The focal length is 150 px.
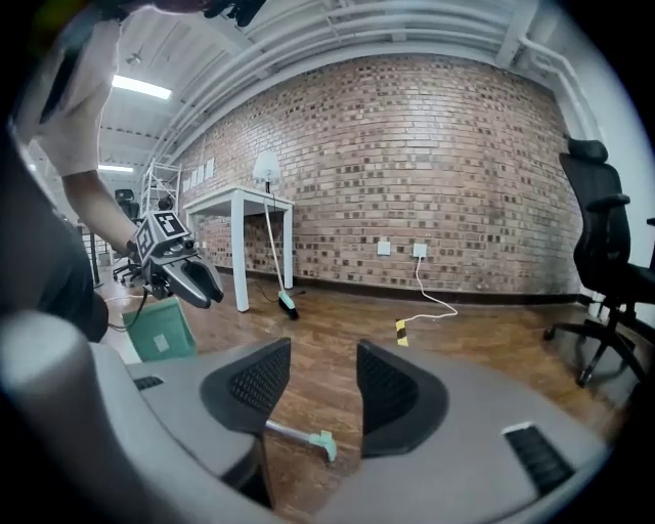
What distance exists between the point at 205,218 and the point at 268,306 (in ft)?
5.906

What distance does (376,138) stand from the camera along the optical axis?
3.098 feet

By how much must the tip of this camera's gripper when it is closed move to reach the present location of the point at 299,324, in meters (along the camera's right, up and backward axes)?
(-0.135, -0.273, -0.624)

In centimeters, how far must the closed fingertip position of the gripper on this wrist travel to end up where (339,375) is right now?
45.4

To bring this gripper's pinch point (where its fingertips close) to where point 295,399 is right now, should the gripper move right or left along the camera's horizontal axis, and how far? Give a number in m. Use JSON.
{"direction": "left", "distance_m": 0.082}

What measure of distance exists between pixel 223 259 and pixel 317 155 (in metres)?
1.587

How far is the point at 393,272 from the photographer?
1.040 meters

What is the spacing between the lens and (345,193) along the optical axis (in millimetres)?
1093

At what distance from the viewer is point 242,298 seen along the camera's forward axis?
0.823m

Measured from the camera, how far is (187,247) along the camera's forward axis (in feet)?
0.745

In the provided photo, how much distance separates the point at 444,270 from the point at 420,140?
3.097ft

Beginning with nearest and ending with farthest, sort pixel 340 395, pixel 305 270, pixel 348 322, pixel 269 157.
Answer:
1. pixel 340 395
2. pixel 348 322
3. pixel 269 157
4. pixel 305 270

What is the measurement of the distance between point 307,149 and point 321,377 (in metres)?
1.509

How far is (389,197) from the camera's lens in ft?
3.240

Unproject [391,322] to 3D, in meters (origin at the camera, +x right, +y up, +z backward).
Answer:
(0.336, -0.332, -0.742)

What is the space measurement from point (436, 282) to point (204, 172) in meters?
3.049

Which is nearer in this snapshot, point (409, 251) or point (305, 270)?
point (409, 251)

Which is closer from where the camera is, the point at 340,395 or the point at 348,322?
the point at 340,395

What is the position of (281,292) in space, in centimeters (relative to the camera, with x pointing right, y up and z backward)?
(-27.6, -19.5, -89.6)

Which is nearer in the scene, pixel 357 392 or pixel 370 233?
pixel 357 392

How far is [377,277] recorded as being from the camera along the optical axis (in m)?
1.086

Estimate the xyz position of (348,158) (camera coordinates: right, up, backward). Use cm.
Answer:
(15.9, 78.0, -104.3)

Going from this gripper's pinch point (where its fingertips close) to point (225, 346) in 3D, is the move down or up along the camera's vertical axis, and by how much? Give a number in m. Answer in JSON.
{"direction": "down", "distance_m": 0.302}

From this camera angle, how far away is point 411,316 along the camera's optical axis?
79.0 centimetres

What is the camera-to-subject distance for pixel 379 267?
107.3 cm

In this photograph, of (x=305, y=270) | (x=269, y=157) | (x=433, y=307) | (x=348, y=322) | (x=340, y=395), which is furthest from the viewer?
(x=305, y=270)

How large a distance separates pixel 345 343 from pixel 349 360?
0.102 meters
